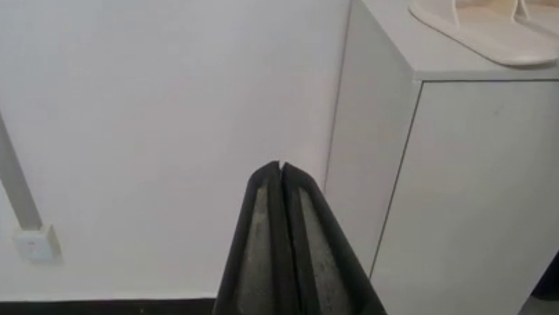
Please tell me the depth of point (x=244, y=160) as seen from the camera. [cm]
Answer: Somewhere near 79.1 cm.
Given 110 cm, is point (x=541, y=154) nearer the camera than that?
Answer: Yes.
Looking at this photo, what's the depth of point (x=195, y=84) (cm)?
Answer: About 70.1 cm.
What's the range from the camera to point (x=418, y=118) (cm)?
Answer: Roughly 44.0 cm.
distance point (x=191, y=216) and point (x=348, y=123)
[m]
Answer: 0.366 m or so.
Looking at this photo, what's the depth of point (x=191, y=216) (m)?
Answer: About 0.853 m.
